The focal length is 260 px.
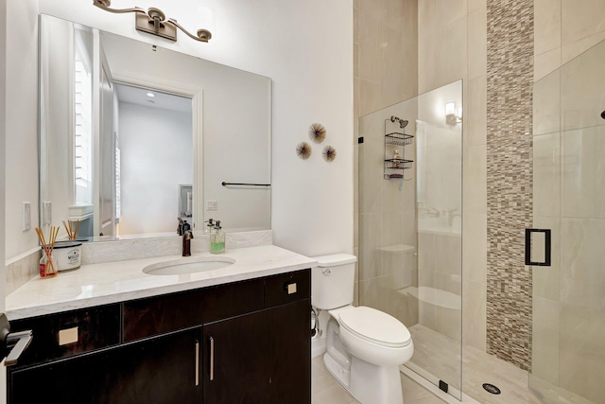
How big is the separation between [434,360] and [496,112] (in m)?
1.92

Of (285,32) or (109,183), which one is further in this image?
(285,32)

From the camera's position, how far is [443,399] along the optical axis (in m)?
1.59

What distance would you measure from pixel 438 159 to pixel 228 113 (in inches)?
58.4

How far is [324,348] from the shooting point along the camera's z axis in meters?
2.05

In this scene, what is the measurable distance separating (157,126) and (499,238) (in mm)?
2506

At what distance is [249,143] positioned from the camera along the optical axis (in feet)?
5.75

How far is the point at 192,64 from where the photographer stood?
154 centimetres

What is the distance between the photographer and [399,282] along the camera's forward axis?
218 cm

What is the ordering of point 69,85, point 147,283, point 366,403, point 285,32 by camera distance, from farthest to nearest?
1. point 285,32
2. point 366,403
3. point 69,85
4. point 147,283

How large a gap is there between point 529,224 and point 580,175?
0.49 meters

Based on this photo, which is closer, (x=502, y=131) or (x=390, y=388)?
(x=390, y=388)

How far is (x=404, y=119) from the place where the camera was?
6.77 feet

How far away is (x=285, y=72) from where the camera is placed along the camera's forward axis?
1.90 metres

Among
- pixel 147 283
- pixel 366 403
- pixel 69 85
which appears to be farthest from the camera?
pixel 366 403

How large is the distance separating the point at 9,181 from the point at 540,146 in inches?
108

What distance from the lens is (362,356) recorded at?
1467 mm

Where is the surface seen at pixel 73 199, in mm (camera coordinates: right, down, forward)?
(-1100, -14, 1248)

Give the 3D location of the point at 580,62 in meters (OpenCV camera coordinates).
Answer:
(1.56, -0.78, 1.46)

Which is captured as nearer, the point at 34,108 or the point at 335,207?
the point at 34,108

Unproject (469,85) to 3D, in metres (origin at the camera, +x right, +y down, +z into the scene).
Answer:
(1.41, -0.99, 2.21)

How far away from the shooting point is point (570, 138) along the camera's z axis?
5.03 feet

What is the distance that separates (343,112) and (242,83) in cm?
88
